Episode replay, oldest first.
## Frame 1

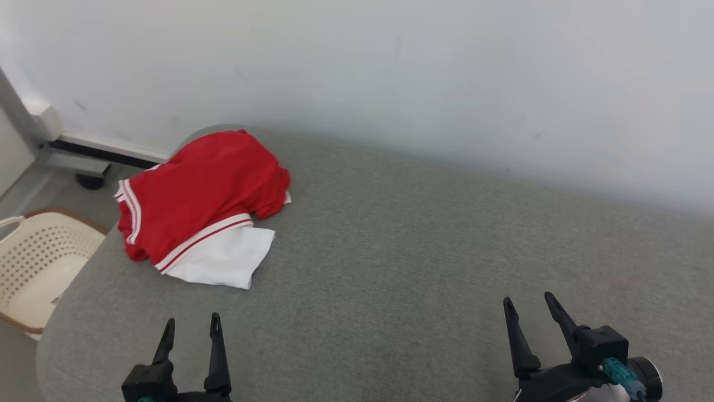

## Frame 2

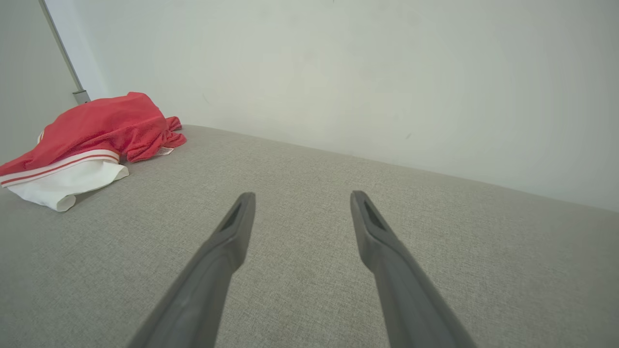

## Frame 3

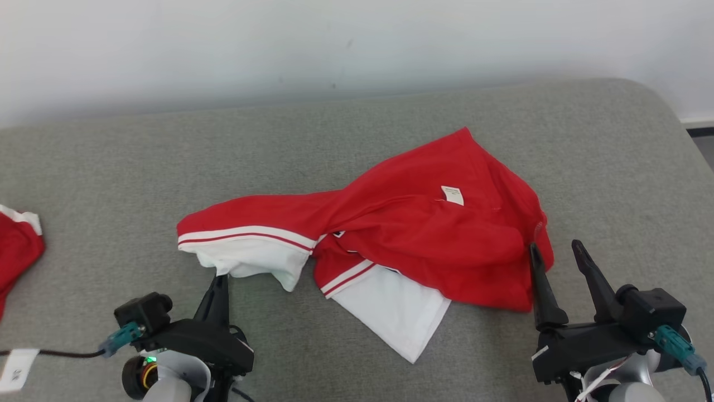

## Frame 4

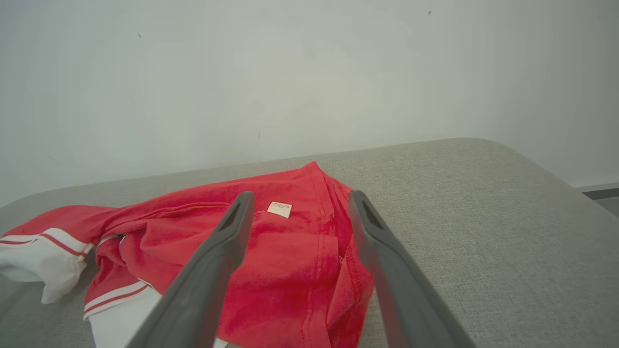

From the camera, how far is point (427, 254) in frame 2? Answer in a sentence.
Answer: Looking through the camera, point (427, 254) in frame 2 is about 22.5 cm away.
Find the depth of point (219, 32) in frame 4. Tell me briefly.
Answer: Point (219, 32) in frame 4 is at a depth of 46.2 cm.
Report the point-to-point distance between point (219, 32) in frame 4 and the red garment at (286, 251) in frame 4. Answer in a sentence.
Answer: As the crow flies, point (219, 32) in frame 4 to the red garment at (286, 251) in frame 4 is 47.6 cm.
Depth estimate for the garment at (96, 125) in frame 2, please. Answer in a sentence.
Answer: The camera depth at the garment at (96, 125) in frame 2 is 36.3 cm.
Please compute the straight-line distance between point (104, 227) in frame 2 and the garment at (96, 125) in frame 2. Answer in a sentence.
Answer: Point (104, 227) in frame 2 and the garment at (96, 125) in frame 2 sit about 19.9 cm from each other.
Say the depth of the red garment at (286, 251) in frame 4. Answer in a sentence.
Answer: The depth of the red garment at (286, 251) in frame 4 is 21.1 cm.
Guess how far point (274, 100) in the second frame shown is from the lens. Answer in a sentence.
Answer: Point (274, 100) in the second frame shown sits 61.1 cm from the camera.
